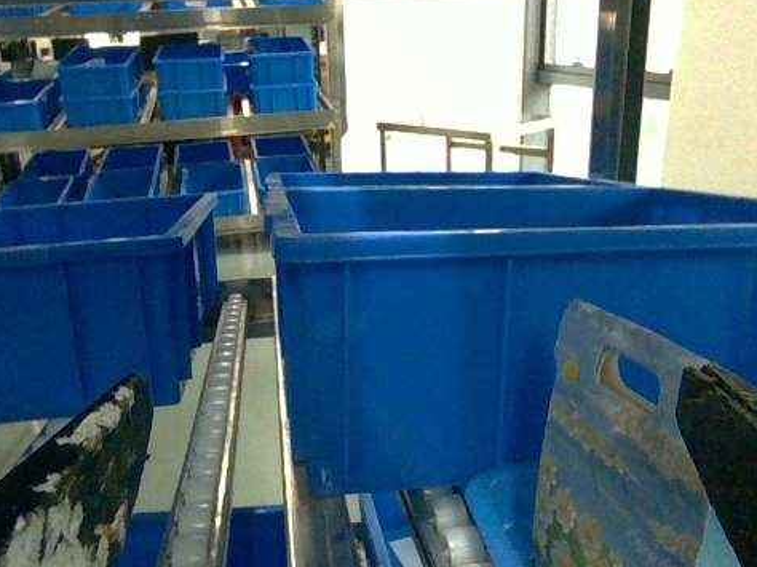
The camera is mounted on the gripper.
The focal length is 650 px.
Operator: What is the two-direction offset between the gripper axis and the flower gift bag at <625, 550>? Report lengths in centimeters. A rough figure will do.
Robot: It's 11 centimeters to the right and 19 centimeters down.
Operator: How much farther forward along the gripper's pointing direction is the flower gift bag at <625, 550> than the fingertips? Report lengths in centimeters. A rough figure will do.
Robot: Looks like 10 centimeters.
